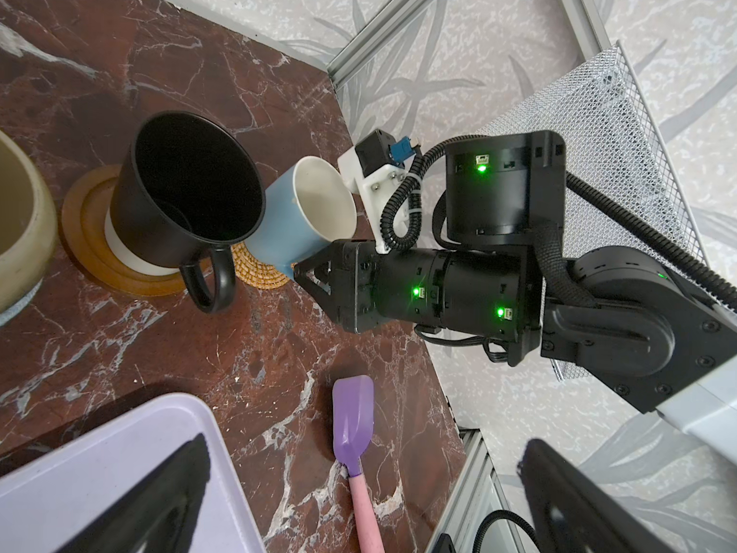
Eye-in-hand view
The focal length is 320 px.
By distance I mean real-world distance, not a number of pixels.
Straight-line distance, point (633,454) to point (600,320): 0.521 m.
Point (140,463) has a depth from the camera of 0.230 m.
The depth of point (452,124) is 0.569 m.
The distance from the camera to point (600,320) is 0.166 m.
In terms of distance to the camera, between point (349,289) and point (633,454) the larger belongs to point (633,454).
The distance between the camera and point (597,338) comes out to 0.167 m.
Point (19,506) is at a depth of 0.184 m.
